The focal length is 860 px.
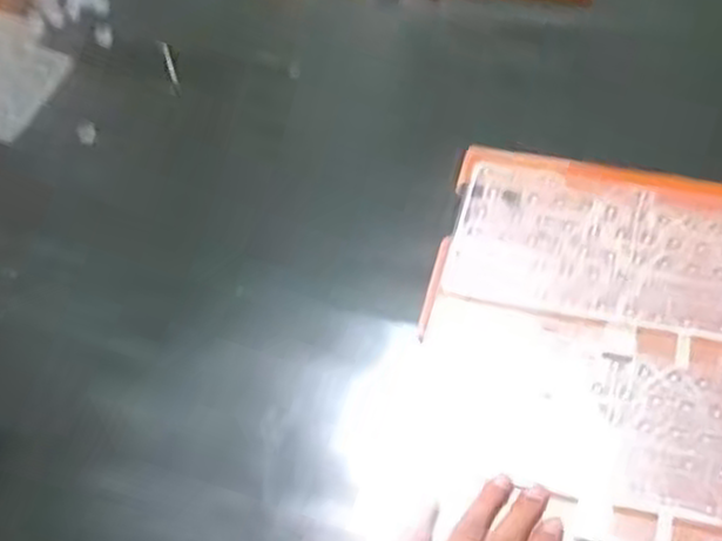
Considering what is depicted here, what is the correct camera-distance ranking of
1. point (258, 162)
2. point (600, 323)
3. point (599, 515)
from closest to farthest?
point (599, 515)
point (600, 323)
point (258, 162)

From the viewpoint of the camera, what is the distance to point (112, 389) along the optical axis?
2.076ft

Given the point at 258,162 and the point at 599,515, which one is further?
the point at 258,162

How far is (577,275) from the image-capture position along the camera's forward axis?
59.1 cm

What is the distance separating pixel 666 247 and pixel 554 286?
0.085 metres

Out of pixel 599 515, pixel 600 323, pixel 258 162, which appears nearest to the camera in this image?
pixel 599 515

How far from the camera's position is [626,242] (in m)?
0.597

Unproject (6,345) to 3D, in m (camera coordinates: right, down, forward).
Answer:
(-0.252, 0.054, 0.645)

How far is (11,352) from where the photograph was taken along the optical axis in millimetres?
642

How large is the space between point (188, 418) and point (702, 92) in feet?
3.027

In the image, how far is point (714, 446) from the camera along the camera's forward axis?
1.697 feet

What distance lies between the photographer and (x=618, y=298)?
22.77 inches

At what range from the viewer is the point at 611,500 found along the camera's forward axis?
20.14 inches

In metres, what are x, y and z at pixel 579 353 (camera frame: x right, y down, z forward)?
(0.146, 0.055, 0.561)

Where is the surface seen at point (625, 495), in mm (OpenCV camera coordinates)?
(161, 136, 512)

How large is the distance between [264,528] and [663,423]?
0.848 feet

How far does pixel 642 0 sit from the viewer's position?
1.190 m

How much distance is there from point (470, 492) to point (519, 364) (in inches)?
3.64

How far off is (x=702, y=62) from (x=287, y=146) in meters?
0.755

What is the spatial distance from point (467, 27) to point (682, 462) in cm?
41.7

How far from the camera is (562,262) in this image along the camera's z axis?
0.597 metres

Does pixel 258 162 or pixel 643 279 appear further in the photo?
pixel 258 162
